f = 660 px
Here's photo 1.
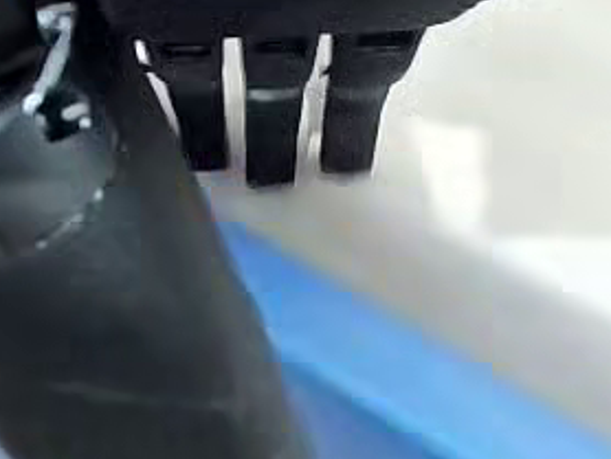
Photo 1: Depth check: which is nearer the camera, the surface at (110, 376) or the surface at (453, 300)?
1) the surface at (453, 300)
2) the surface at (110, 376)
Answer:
2
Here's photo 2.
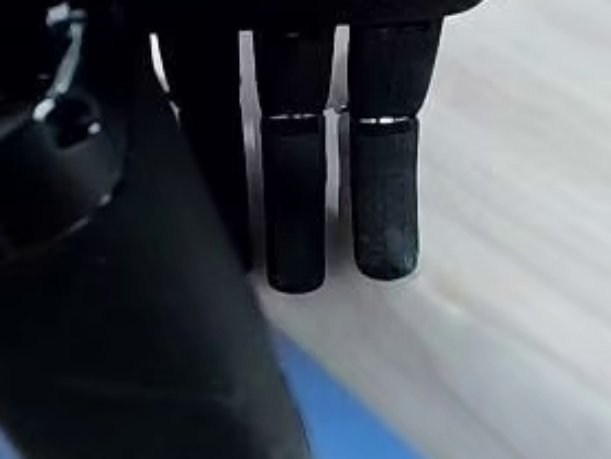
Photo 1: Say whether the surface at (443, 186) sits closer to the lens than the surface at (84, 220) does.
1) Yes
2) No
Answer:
2
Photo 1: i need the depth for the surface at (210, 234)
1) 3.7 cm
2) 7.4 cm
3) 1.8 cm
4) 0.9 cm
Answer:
2
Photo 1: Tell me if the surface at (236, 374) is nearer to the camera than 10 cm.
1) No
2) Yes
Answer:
2
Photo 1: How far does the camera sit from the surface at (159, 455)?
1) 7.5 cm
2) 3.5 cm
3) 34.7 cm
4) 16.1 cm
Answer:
1
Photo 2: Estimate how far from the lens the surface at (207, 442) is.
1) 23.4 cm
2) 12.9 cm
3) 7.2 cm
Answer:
3
